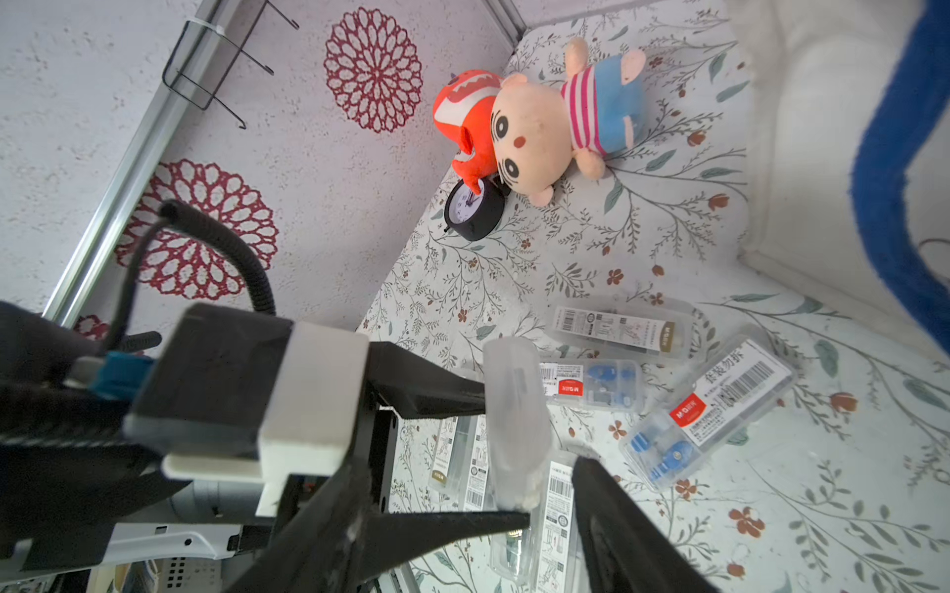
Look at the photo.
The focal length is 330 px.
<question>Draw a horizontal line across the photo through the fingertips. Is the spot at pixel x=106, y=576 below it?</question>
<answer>Yes.</answer>
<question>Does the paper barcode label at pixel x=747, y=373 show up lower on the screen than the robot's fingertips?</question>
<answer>No.</answer>
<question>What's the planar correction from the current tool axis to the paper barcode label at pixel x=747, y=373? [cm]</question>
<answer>Aligning the claw with the paper barcode label at pixel x=747, y=373 in the gripper's frame takes 19.4 cm to the right and 6.6 cm down.</answer>
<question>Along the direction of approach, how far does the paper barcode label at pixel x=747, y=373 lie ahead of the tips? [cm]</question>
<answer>Along the tool axis, the paper barcode label at pixel x=747, y=373 sits beyond the tool tip by 12.4 cm.</answer>
